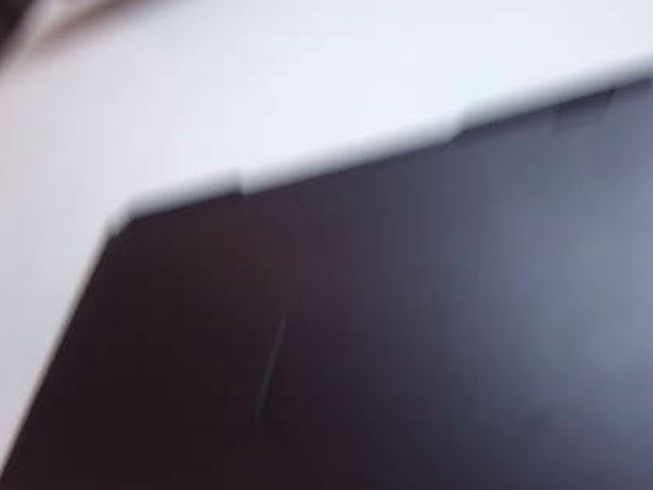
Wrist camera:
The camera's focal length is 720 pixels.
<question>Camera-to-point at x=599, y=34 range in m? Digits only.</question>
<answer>0.373</answer>
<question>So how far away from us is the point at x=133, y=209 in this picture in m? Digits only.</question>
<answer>0.504</answer>
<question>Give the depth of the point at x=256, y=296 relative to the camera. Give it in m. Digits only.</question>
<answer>0.378</answer>
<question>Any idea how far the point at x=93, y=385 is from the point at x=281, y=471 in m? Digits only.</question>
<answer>0.156</answer>
